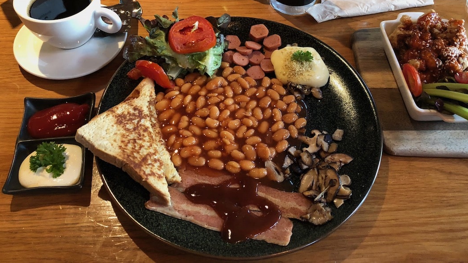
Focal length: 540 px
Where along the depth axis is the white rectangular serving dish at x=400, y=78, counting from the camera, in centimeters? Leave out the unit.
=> 63.2
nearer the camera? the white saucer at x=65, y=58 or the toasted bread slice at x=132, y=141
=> toasted bread slice
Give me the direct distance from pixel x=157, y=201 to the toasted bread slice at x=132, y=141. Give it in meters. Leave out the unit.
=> 0.070
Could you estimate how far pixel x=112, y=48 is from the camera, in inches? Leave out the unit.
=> 25.5
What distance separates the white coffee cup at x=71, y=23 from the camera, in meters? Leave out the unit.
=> 0.599
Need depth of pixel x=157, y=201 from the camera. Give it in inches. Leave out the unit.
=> 20.3
